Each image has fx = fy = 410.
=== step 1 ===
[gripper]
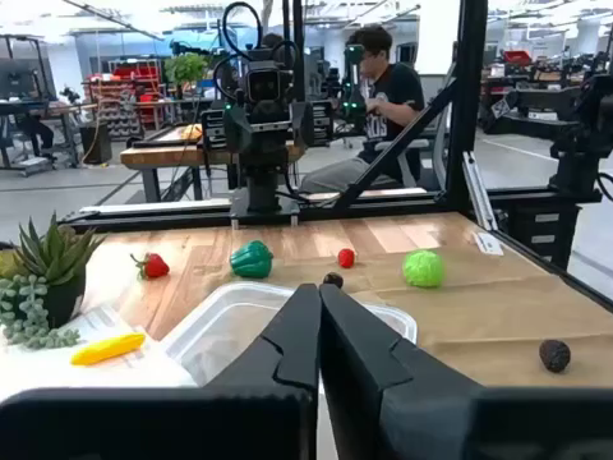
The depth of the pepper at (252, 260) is 54 cm.
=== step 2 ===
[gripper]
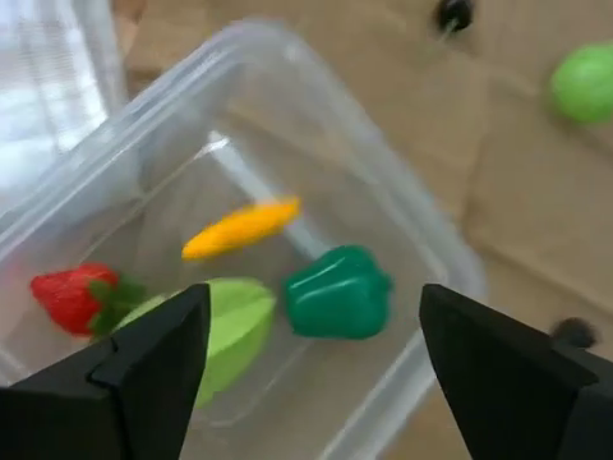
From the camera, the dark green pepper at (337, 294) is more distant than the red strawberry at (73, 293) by 4 cm.
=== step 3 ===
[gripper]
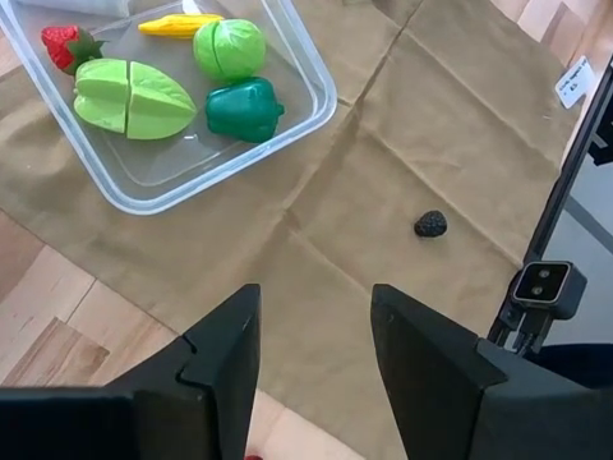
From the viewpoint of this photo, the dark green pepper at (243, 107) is 29 cm away.
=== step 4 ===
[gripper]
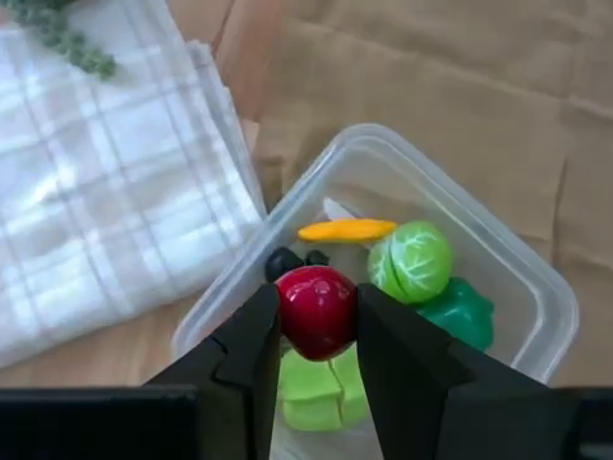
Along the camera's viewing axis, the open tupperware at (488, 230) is 25 cm out.
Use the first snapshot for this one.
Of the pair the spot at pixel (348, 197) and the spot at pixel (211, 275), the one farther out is the spot at pixel (348, 197).
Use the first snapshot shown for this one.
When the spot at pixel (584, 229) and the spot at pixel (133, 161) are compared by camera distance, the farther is the spot at pixel (584, 229).
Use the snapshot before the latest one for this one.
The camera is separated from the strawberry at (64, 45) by 26 cm.
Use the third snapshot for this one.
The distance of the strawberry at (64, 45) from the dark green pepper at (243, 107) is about 12 cm.
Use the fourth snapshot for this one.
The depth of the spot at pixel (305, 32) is 30 cm.
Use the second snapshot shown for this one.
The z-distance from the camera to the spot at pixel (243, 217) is 22 cm.
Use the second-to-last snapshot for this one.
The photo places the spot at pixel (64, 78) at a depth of 28 cm.
